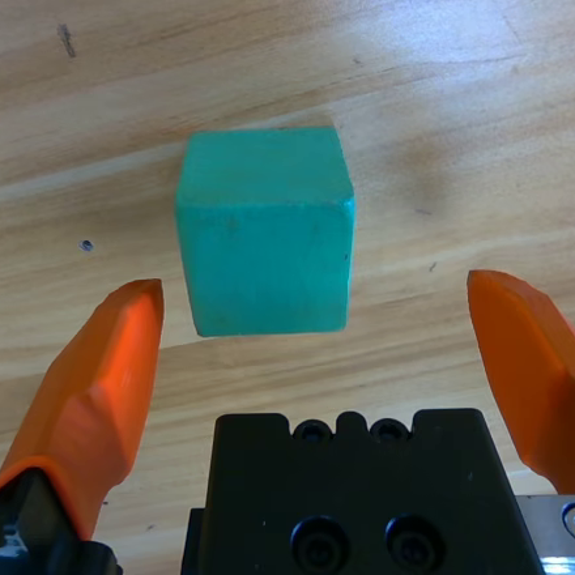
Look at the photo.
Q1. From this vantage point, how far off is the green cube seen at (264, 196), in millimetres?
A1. about 114 mm

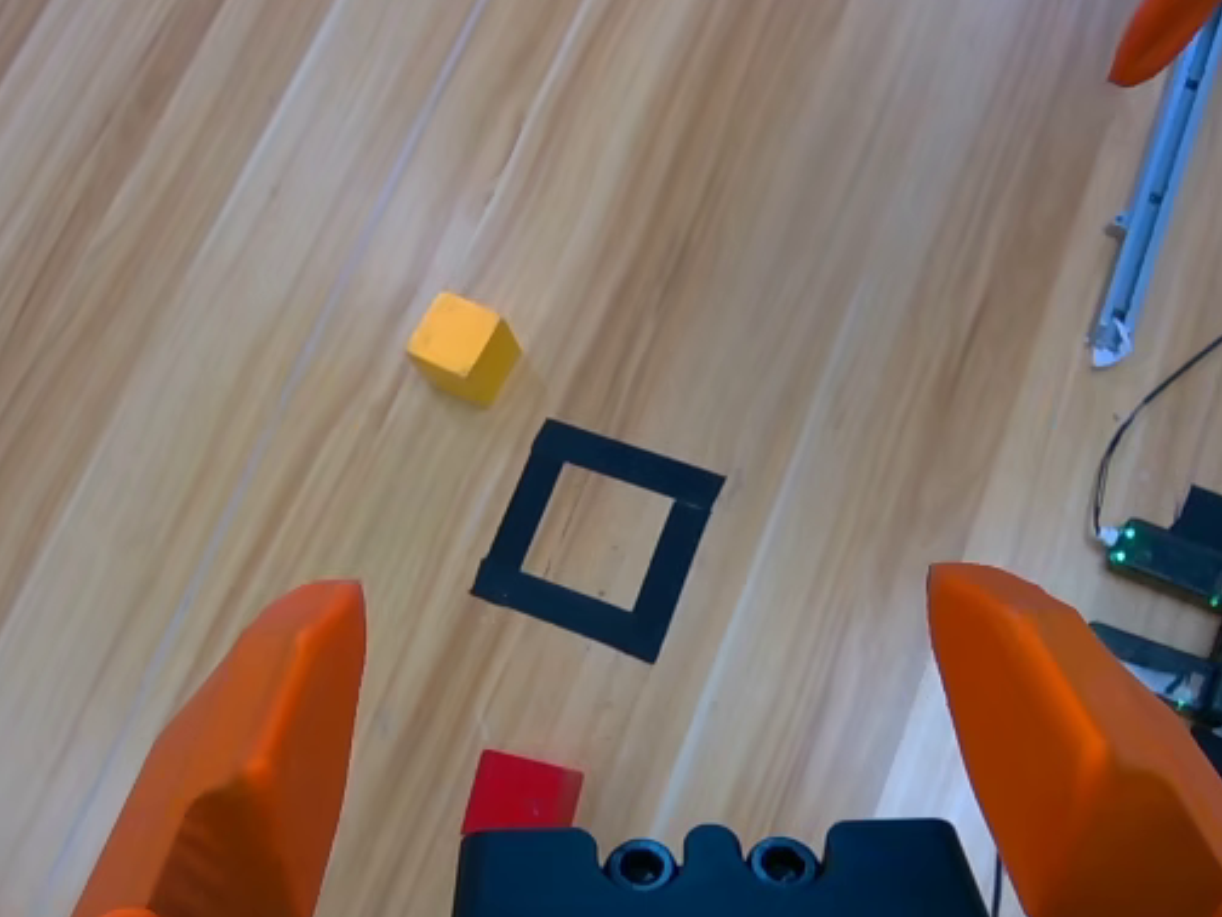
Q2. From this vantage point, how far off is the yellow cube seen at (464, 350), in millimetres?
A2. about 487 mm

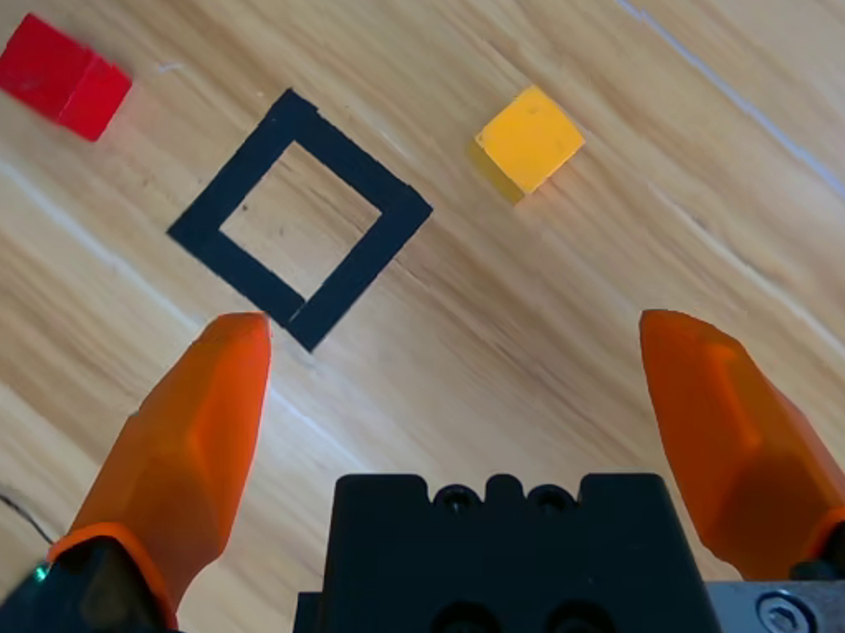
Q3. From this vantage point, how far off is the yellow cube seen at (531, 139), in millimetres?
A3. about 313 mm

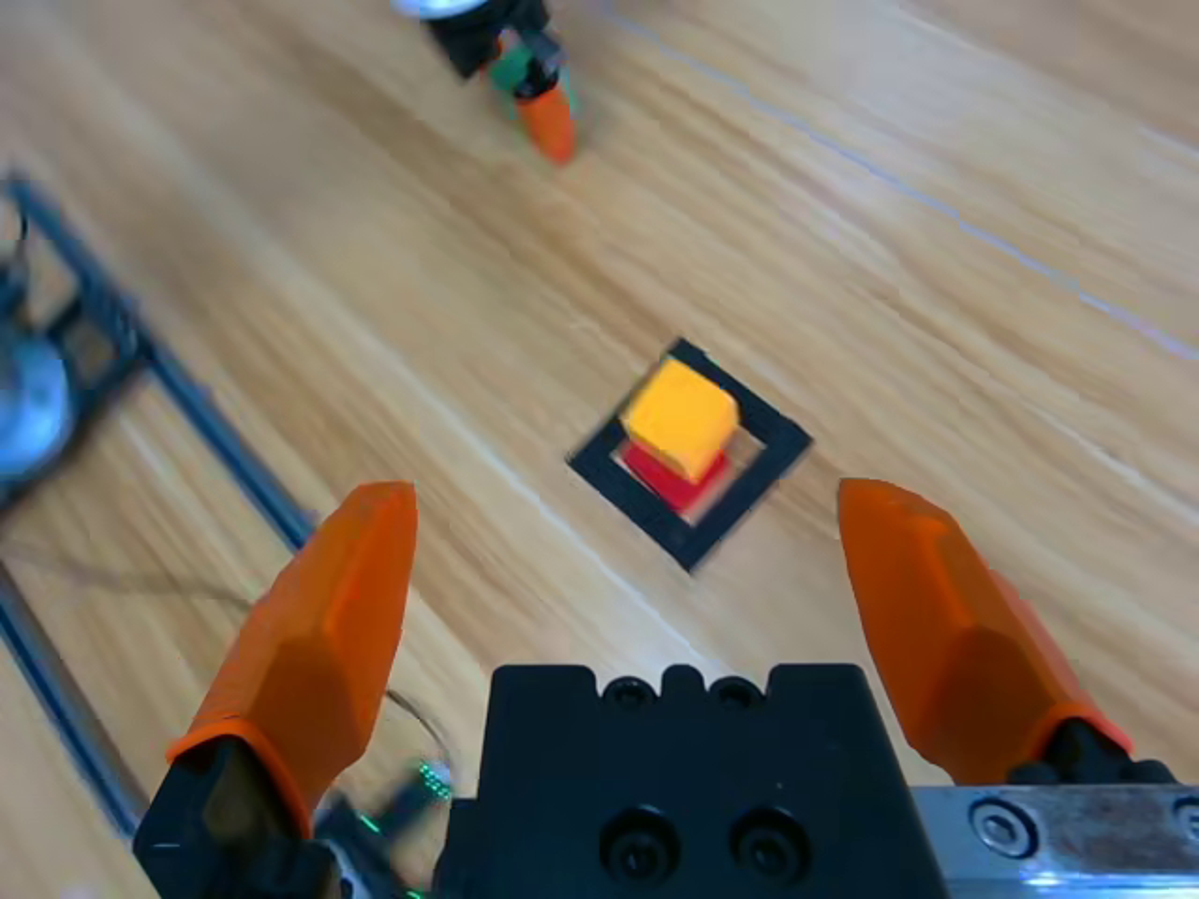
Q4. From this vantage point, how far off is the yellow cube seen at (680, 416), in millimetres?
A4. about 348 mm

